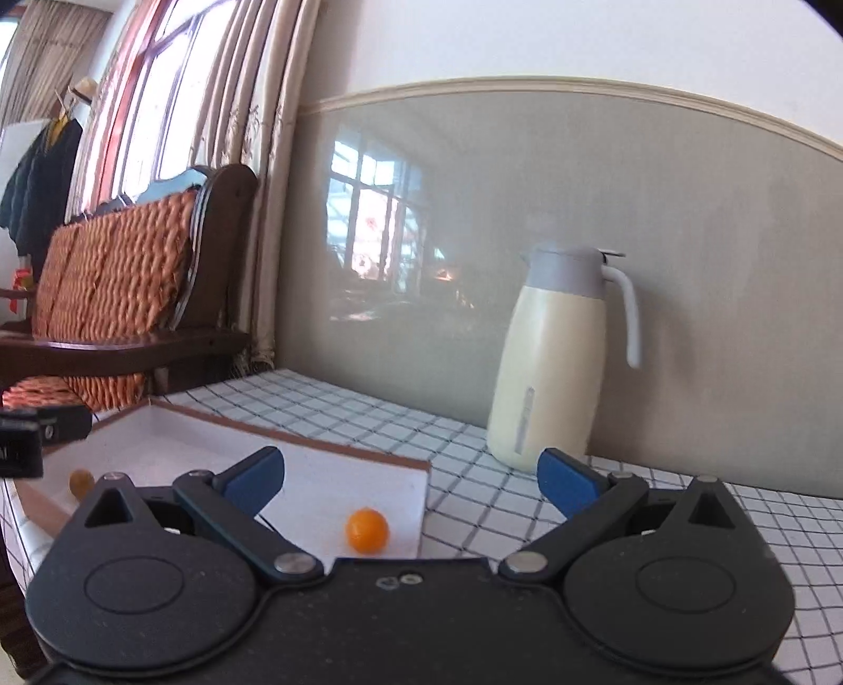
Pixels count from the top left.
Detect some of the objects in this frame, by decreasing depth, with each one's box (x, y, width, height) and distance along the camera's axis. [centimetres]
- orange woven cushion: [46, 189, 151, 222], 74.6 cm
- beige curtain: [192, 0, 128, 368], 70.7 cm
- dark wooden bench: [0, 164, 257, 246], 70.2 cm
- cream thermos jug: [487, 247, 154, 225], 42.7 cm
- white shallow box: [16, 399, 413, 168], 37.6 cm
- orange ball: [346, 507, 43, 47], 26.9 cm

